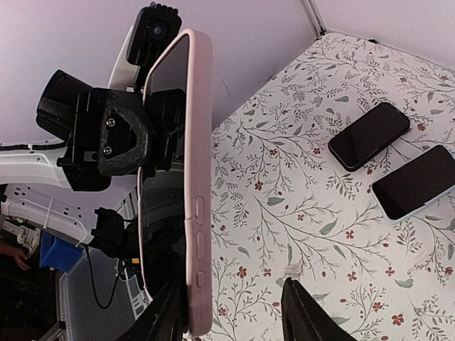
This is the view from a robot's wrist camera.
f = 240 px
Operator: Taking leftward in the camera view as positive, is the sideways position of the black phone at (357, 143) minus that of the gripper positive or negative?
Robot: negative
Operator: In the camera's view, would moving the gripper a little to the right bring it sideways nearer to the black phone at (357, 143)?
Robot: yes
